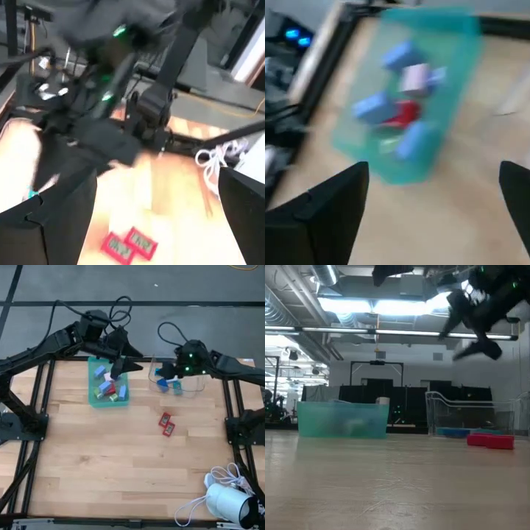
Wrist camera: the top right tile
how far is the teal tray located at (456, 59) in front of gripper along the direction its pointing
The teal tray located at (456, 59): 0.228 m.
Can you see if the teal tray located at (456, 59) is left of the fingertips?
no
